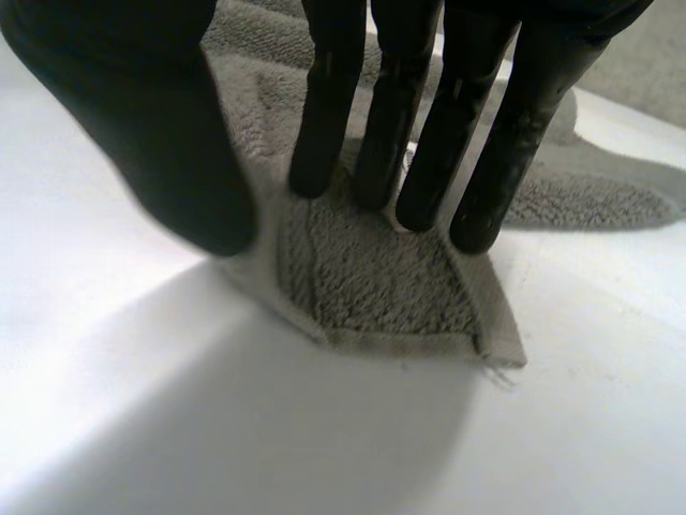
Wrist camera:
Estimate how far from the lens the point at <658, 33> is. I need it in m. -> 0.539 metres.
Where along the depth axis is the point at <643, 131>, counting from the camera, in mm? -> 543 millimetres.
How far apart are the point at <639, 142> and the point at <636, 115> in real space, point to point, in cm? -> 8.9 centimetres.
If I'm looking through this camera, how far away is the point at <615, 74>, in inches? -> 22.8 inches.
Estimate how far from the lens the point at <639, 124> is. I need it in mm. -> 554 millimetres.
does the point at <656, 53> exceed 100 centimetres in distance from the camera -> No.
